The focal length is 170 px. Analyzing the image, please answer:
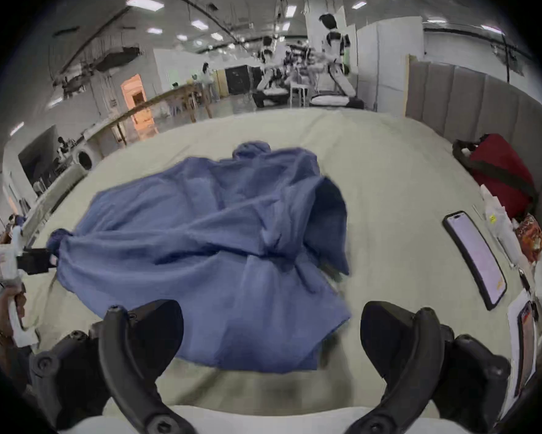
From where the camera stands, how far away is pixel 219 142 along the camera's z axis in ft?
1.518

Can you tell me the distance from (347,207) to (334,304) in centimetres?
13.5

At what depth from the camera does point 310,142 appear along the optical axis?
0.386m

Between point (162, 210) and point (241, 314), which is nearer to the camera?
point (241, 314)

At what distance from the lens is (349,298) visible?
136 millimetres

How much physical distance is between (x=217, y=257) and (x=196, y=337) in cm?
7.9

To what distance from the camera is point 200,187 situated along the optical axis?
251 millimetres

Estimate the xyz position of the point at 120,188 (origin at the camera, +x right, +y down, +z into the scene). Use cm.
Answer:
(-40.8, -8.1, 35.3)

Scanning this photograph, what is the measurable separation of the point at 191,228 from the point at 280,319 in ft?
0.444

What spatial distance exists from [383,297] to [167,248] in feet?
0.770

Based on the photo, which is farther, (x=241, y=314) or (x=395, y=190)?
(x=395, y=190)

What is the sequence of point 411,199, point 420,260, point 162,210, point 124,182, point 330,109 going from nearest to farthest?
point 420,260 < point 411,199 < point 162,210 < point 124,182 < point 330,109

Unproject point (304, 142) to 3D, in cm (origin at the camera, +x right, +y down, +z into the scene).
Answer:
(8.0, -18.0, 39.0)

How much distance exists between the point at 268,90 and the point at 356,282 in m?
3.715

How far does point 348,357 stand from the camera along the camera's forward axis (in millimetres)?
99

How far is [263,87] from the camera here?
2.871 metres

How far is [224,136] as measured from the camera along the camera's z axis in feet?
1.635

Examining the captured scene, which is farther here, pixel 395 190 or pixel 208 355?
pixel 395 190

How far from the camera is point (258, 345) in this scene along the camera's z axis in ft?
0.350

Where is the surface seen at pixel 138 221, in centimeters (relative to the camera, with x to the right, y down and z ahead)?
(-22.6, 0.6, 24.2)

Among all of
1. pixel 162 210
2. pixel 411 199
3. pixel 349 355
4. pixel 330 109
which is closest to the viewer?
pixel 349 355

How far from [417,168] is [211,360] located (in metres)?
0.459

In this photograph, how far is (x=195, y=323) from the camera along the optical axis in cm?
12.5
